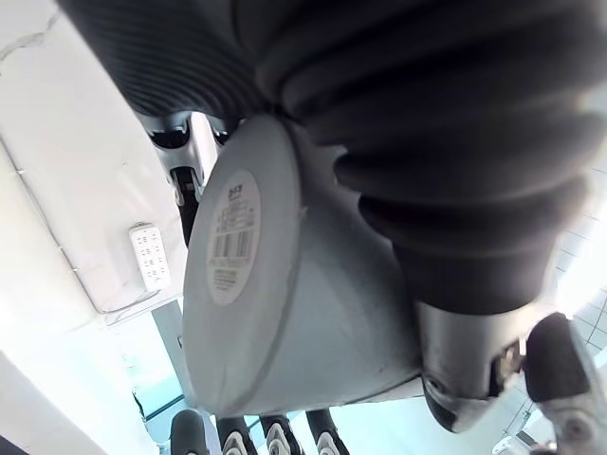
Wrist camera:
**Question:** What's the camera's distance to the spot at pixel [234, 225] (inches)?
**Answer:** 3.5 inches

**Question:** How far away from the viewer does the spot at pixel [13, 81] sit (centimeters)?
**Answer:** 48.6 centimeters

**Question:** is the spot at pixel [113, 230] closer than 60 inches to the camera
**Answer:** yes

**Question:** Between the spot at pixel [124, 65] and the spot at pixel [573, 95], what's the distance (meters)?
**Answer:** 0.102 meters

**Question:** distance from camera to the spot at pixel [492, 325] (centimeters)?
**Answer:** 6.9 centimeters

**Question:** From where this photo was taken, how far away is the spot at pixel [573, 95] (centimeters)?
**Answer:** 4.9 centimeters

